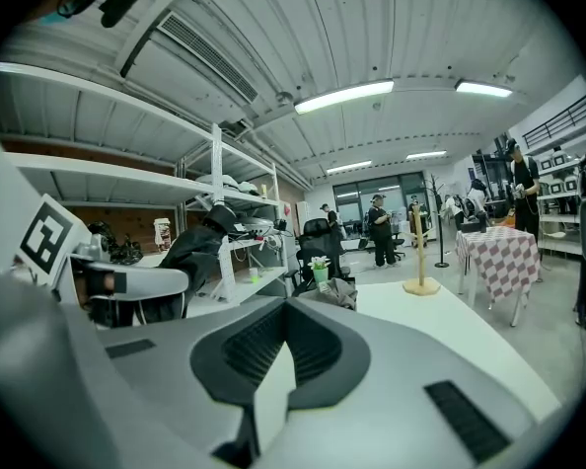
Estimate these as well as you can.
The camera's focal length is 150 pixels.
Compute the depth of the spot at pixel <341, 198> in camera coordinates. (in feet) 16.1 ft
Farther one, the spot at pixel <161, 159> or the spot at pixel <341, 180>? The spot at pixel <341, 180>
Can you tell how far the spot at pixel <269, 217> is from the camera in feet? 6.7 ft
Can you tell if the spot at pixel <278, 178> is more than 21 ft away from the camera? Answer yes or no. No
